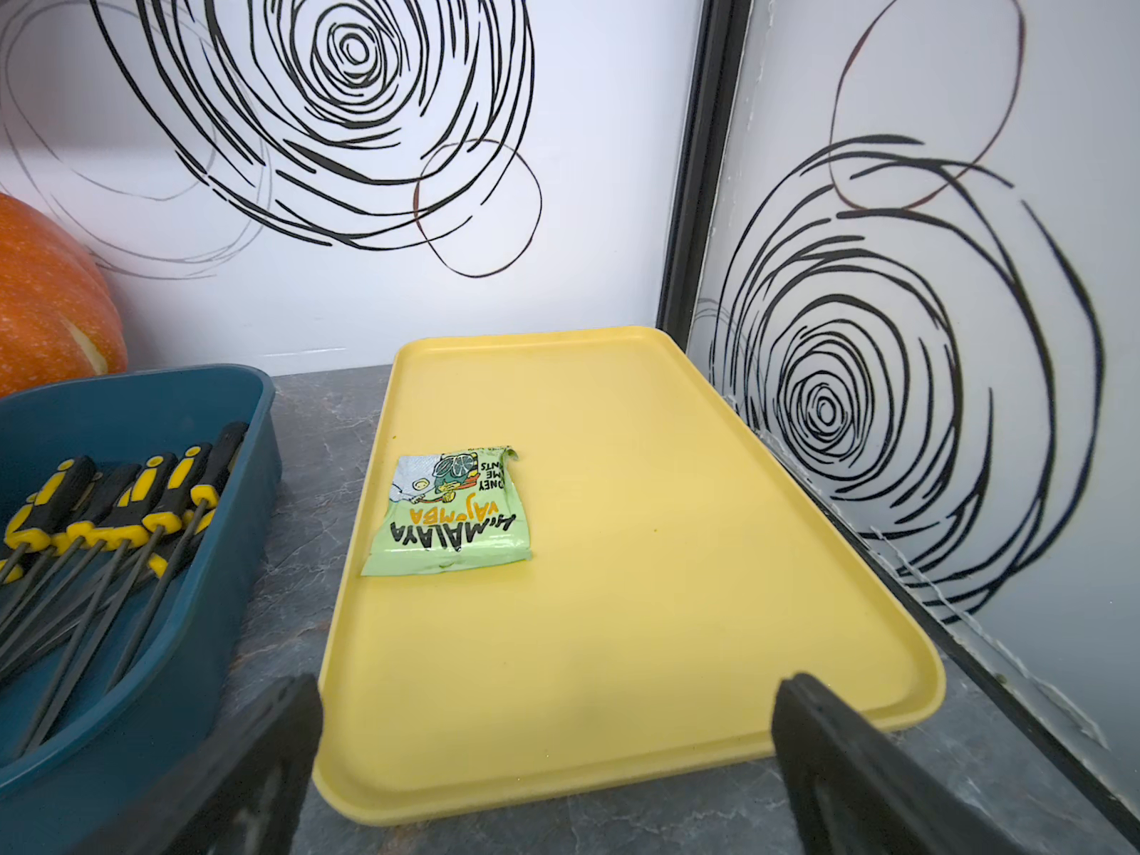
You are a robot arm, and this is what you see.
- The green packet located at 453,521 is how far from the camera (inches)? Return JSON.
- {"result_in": 11.2}
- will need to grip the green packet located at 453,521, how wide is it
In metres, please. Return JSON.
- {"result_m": 0.082}
